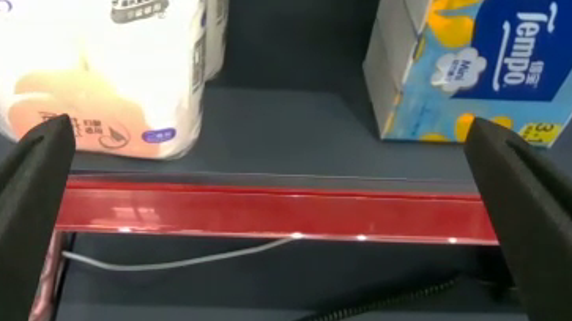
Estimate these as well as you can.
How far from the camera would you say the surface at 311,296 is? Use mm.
I'd estimate 765mm.

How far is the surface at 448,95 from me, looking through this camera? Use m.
Looks like 0.379m.

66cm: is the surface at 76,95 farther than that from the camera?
no

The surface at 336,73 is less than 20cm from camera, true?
no

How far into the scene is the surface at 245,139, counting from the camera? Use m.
I'd say 0.402m.

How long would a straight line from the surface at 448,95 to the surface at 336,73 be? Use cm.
They're about 11.4cm apart.

